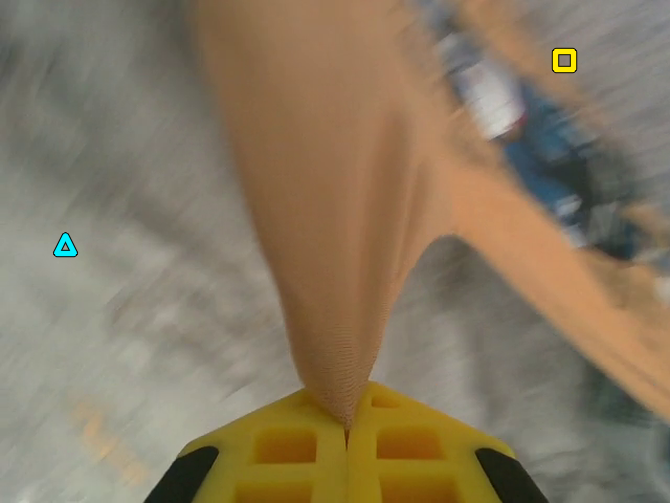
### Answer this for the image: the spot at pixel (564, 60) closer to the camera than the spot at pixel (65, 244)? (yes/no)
no

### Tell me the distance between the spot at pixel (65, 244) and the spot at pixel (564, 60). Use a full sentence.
A straight line from the spot at pixel (65, 244) to the spot at pixel (564, 60) would be 52.9cm long.

